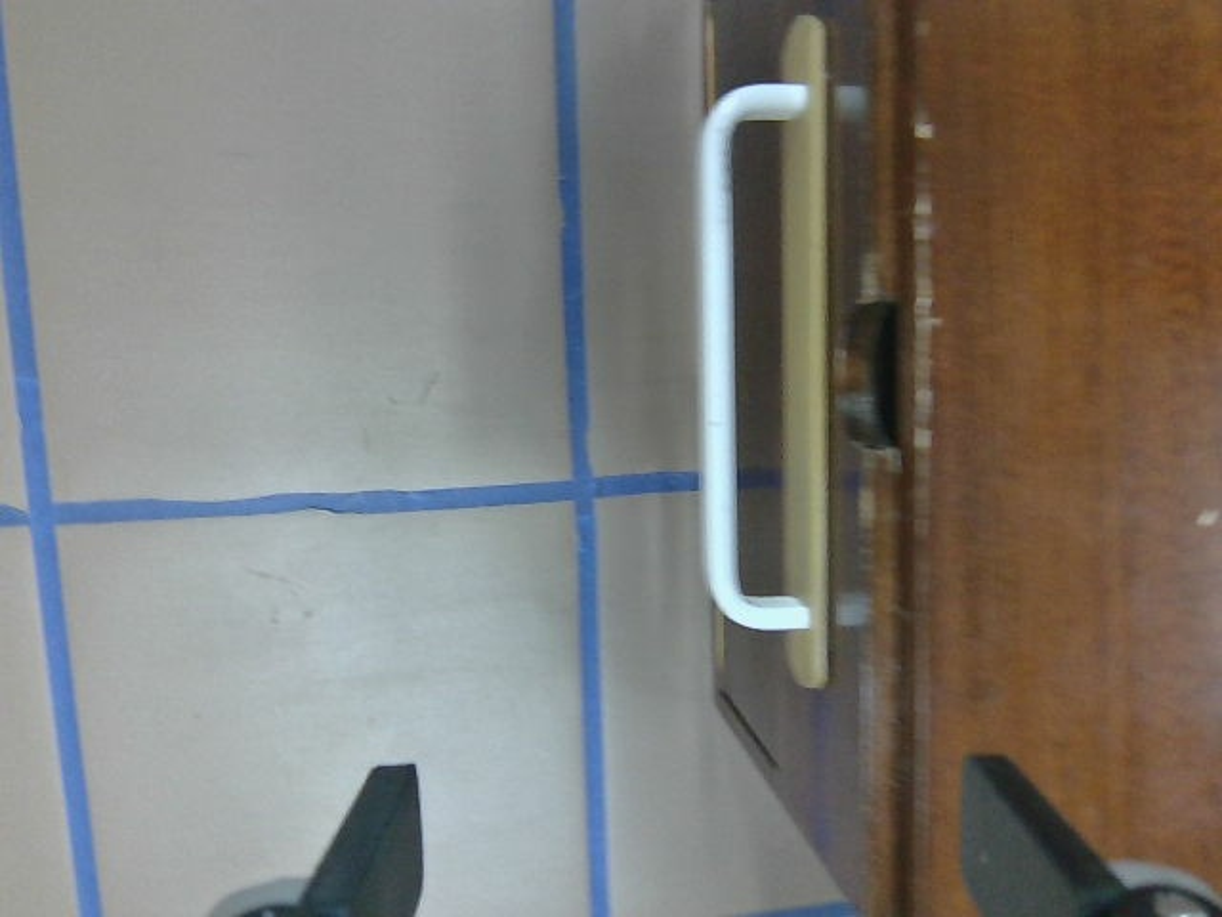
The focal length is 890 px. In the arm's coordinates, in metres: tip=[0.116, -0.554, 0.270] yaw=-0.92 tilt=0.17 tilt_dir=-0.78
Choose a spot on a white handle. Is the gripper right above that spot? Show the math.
White handle: pixel (766, 100)
Spot straight below the gripper: (552, 532)
Error right in the picture ~ 0.055 m
Error up in the picture ~ 0.155 m
Picture right, in the arm's axes = (cos(yaw), sin(yaw)) = (cos(-0.92), sin(-0.92)) = (0.606, -0.796)
Picture up, in the arm's axes = (-sin(yaw), cos(yaw)) = (0.796, 0.606)
Move = error right * picture right + error up * picture up = 0.055 * (0.606, -0.796) + 0.155 * (0.796, 0.606) = (0.157, 0.050) m
Goal = tip + move = (0.116, -0.554) + (0.157, 0.050) = (0.273, -0.504) m
Length of the move = sqrt(0.157**2 + 0.050**2) = 0.165 m
Lined up (within 0.02 m)? 0.165 >= 0.02, so no
